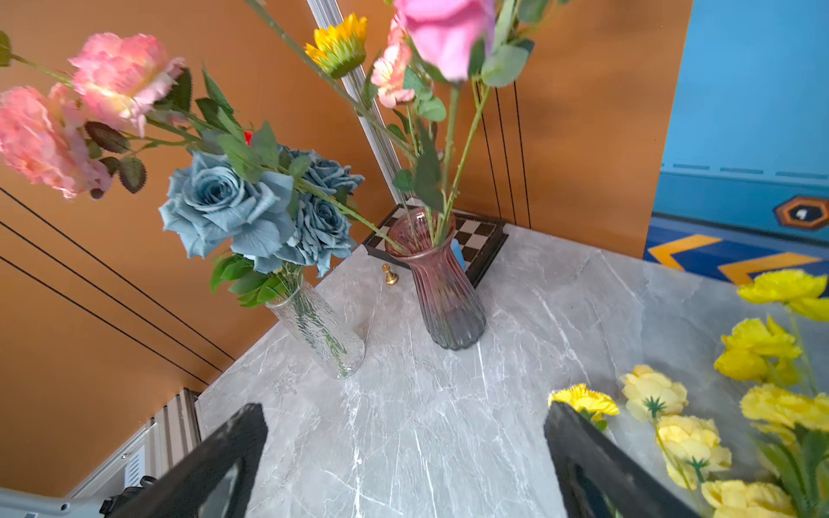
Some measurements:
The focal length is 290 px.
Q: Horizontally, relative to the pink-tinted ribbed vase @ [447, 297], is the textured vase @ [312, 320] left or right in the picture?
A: left
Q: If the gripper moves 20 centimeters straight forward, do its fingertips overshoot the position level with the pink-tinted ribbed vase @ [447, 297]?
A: no
